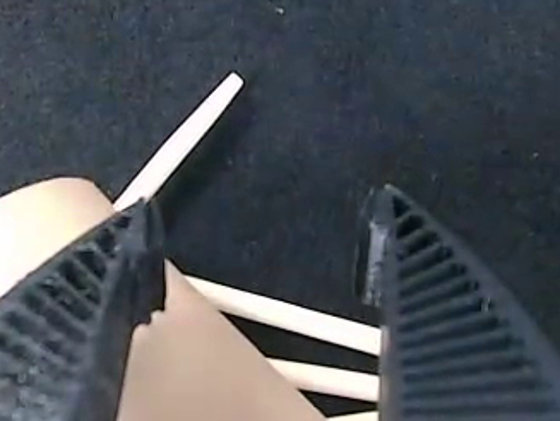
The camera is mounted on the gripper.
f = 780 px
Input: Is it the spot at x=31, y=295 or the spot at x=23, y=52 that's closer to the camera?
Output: It looks like the spot at x=31, y=295 is nearer.
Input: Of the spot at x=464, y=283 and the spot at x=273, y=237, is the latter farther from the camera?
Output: Yes.
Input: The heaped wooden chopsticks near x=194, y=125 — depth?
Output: 193 millimetres from the camera.
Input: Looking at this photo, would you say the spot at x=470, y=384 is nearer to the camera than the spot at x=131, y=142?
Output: Yes.
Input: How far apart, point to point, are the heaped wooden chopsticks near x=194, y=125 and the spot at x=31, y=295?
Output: Close to 94 millimetres.
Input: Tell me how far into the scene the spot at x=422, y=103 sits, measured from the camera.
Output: It's about 190 millimetres away.
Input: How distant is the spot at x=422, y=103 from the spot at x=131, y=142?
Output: It's about 73 millimetres.
